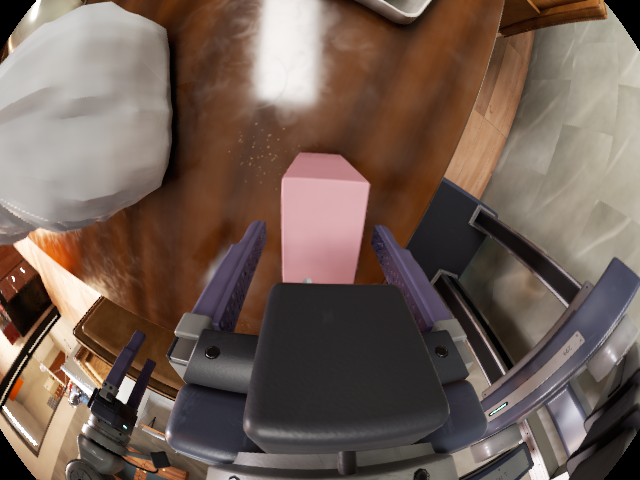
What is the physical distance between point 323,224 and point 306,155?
0.373ft

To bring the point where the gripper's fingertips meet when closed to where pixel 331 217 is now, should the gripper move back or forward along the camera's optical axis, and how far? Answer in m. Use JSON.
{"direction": "back", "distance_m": 0.044}

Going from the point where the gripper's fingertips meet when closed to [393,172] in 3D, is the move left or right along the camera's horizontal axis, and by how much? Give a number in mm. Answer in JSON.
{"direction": "right", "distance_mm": 88}

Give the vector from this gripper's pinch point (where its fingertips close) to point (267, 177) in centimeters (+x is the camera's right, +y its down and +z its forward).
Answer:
(-6.1, -6.7, 8.0)

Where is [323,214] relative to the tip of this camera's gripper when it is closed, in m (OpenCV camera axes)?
(0.002, -0.009, -0.045)

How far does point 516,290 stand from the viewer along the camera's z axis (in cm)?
68.4

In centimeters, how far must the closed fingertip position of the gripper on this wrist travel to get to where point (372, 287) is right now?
12.1

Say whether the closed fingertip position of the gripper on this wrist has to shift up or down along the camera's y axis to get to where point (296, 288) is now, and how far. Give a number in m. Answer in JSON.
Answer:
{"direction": "down", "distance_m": 0.016}

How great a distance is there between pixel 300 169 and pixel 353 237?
53 millimetres

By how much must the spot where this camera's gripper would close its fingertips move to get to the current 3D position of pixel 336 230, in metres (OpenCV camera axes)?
(0.010, 0.000, -0.041)

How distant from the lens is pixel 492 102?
78.6cm

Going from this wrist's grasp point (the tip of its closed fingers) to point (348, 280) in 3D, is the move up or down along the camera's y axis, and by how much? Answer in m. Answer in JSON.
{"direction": "down", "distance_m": 0.032}

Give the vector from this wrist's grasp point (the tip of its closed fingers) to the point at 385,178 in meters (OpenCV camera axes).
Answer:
(0.078, -0.068, 0.084)

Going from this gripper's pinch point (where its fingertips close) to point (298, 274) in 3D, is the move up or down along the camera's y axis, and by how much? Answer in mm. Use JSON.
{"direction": "down", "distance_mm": 28}

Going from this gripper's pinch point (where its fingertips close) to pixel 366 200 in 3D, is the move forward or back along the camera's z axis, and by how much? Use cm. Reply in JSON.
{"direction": "back", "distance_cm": 4.8}

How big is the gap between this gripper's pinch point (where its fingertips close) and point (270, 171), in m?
0.121

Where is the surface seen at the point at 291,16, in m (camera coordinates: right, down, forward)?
(-0.032, -0.248, 0.158)

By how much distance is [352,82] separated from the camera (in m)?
0.200

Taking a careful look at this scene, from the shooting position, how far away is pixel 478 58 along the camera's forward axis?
17.0cm

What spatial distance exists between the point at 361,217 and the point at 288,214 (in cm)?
4.1
